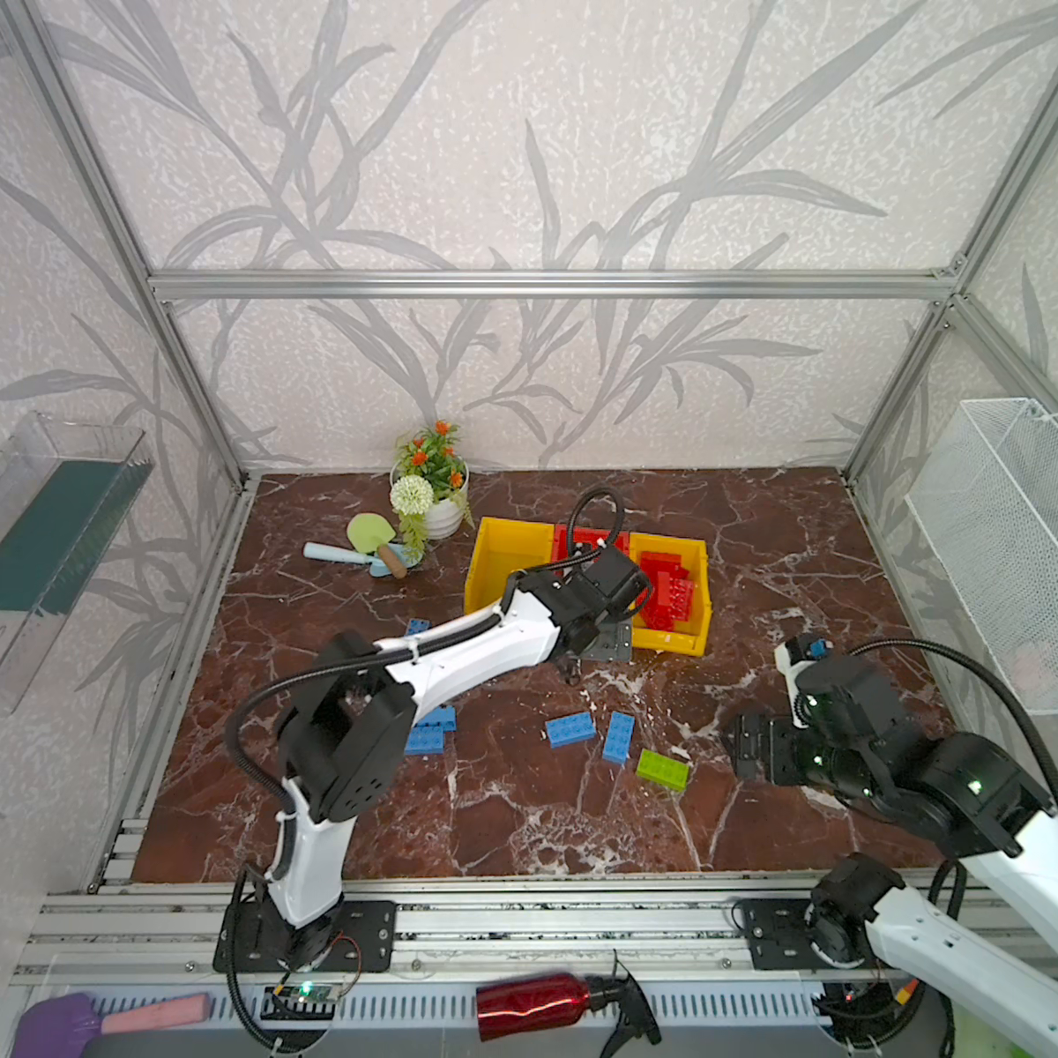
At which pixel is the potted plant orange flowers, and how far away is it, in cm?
(429, 487), 101.1 cm
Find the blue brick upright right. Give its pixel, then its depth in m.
(615, 748), 0.881 m
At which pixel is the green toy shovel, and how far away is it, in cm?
(367, 533), 113.6 cm
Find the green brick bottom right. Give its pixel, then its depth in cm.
(655, 765), 86.6 cm
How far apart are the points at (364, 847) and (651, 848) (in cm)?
36.1
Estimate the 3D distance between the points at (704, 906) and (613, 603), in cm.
39.8
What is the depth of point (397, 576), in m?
1.044
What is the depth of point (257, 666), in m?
0.978
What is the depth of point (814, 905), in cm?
69.5
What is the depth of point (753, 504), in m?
1.192
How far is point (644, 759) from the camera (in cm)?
87.0
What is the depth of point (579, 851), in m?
0.812
